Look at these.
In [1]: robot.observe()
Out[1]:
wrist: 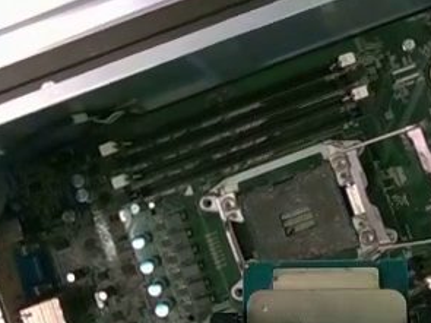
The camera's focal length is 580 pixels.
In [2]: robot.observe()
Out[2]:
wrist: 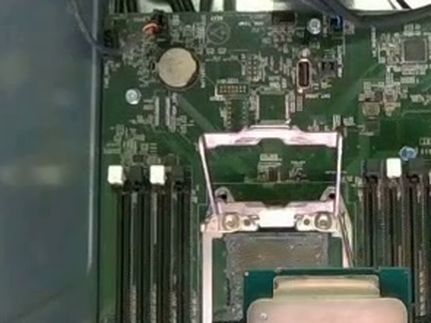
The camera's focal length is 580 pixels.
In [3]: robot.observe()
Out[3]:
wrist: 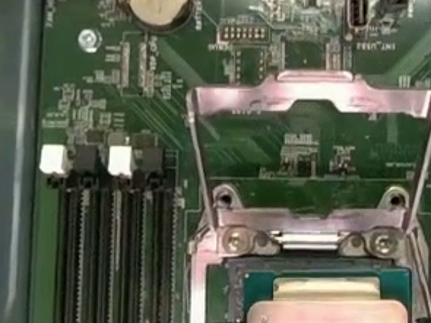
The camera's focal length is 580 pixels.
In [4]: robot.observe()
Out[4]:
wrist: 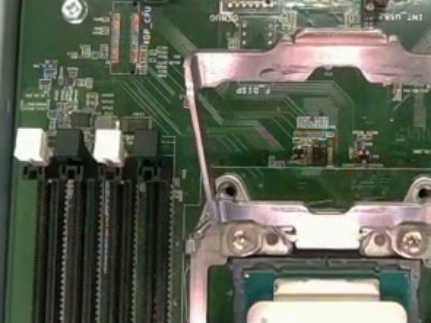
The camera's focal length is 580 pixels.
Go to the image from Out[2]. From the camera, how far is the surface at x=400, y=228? 28.4 cm
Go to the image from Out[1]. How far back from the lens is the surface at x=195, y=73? 30.6 cm
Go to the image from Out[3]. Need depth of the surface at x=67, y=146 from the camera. 19.9 cm
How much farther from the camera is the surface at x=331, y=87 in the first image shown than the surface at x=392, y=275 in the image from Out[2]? 17.8 cm
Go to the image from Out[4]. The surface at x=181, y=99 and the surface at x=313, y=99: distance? 3.8 cm
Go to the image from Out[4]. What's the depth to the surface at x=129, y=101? 17.1 cm
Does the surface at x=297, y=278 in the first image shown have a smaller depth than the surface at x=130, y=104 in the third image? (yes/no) Yes
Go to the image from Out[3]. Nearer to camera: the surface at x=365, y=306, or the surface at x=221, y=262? The surface at x=365, y=306
